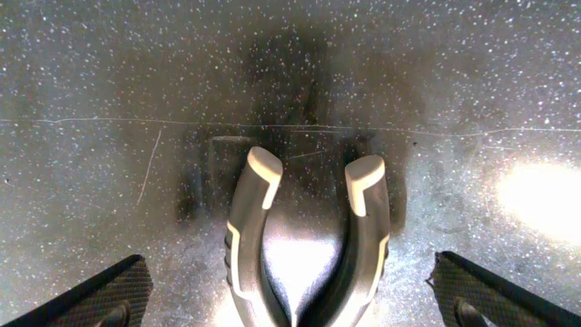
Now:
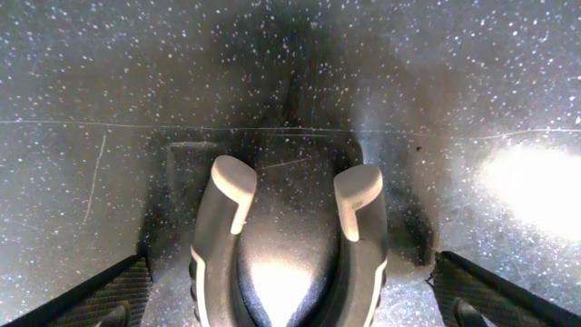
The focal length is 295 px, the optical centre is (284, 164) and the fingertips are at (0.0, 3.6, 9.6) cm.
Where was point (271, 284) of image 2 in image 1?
[290, 260]
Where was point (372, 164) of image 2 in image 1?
[376, 156]
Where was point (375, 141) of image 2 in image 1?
[378, 137]
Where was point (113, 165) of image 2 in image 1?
[164, 155]
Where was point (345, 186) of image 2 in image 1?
[354, 171]
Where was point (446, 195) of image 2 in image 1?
[438, 184]
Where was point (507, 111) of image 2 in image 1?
[488, 113]
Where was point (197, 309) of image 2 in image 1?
[230, 275]
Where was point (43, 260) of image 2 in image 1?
[101, 235]
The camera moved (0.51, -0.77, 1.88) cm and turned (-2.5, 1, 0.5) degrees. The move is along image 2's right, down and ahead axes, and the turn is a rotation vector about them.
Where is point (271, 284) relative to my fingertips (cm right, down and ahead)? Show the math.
Same point in image 1: (290, 260)
Lens distortion: small
Corrected for the turn = (290, 260) rotated by (2.5, -1, -0.5) degrees = (286, 246)
Shift in y = 246 − 284 = -38 px
Pixels from centre = 246 − 164 = 82 px
Depth = (focal length × move down − pixels from centre × move ahead) ÷ shift = (295 × (-0.77) − 82 × 1.88) ÷ (-38) = (-227.15 − 154.16) ÷ (-38) = -381.31 ÷ (-38) = 10.0 cm
Right of the camera = (x − centre x) × depth ÷ focal length = (271 − 284) × 10.0 ÷ 295 = -0.4 cm
Down from the camera = (y − centre y) × depth ÷ focal length = (284 − 164) × 10.0 ÷ 295 = 4.1 cm
Offset = (right, down, depth) − fingertips = (-0.4, 4.1, 10.0) − (0.0, 3.6, 9.6) = (-0.4, 0.5, 0.4) cm
Is that point where the fingertips would close? yes
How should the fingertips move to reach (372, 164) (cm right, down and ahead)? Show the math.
Same point in image 1: (376, 156)
Lens distortion: small
Corrected for the turn = (376, 156) rotated by (2.5, -1, -0.5) degrees = (370, 142)
Shift in y = 142 − 164 = -22 px
Pixels from centre = 142 − 164 = -22 px
Depth = (focal length × move down − pixels from centre × move ahead) ÷ shift = (295 × (-0.77) − (-22) × 1.88) ÷ (-22) = (-227.15 − (-41.36)) ÷ (-22) = -185.79 ÷ (-22) = 8.4 cm
Right of the camera = (x − centre x) × depth ÷ focal length = (372 − 284) × 8.4 ÷ 295 = 2.5 cm
Down from the camera = (y − centre y) × depth ÷ focal length = (164 − 164) × 8.4 ÷ 295 = 0.0 cm
Offset = (right, down, depth) − fingertips = (2.5, 0.0, 8.4) − (0.0, 3.6, 9.6) = (2.5, -3.6, -1.2) cm
Is that point where the fingertips would close? no
